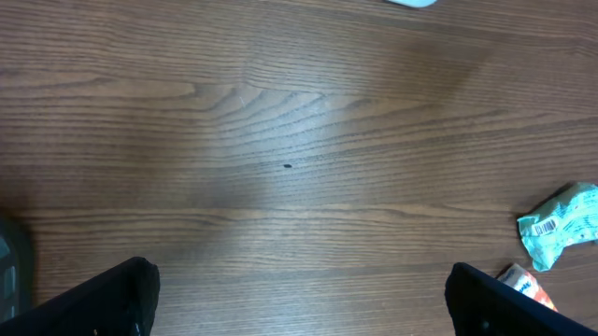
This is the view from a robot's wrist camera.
How far away is the teal packet from the hand's fingertips? (Unit: cm) Roughly is fine. Tell me briefly. About 43 centimeters straight-line.
